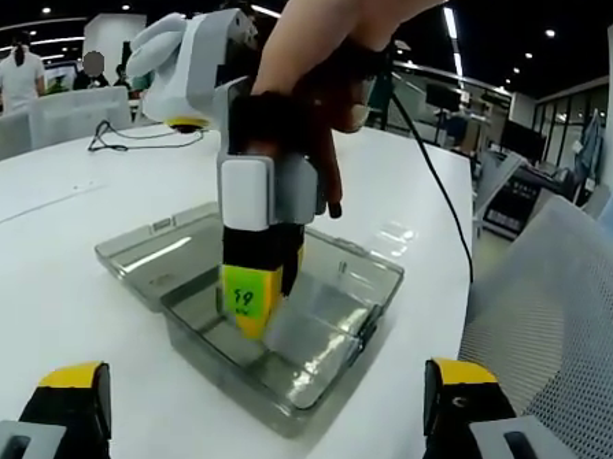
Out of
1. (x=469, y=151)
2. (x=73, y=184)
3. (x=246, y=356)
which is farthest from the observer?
(x=469, y=151)

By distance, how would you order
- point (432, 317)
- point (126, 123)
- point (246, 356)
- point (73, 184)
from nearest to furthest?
point (246, 356)
point (432, 317)
point (73, 184)
point (126, 123)

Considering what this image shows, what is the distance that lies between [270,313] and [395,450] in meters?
0.12

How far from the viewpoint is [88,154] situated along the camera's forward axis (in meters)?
0.60

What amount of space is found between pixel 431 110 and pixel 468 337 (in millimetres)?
4927

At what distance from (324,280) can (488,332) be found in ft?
0.62

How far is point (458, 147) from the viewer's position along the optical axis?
4250mm

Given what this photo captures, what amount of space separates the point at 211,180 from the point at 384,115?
5.988 ft

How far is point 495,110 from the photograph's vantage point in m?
4.12

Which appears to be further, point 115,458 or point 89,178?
point 89,178

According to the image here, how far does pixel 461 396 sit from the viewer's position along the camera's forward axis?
75 millimetres

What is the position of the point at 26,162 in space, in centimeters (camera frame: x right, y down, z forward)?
(-77.9, -20.5, 51.4)

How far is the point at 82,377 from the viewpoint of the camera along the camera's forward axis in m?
0.07

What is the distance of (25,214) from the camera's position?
0.949 feet

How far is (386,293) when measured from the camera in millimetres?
210

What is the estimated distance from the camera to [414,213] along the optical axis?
50.6cm

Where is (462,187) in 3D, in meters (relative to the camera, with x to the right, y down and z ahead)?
(0.487, -0.131, 0.797)

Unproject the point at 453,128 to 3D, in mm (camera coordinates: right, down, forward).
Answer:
(2509, -1683, 4215)

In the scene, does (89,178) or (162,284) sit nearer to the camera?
(162,284)

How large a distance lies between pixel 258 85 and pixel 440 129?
494.9cm

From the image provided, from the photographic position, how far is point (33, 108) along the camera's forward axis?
0.61 m

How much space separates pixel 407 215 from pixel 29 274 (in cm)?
55.1
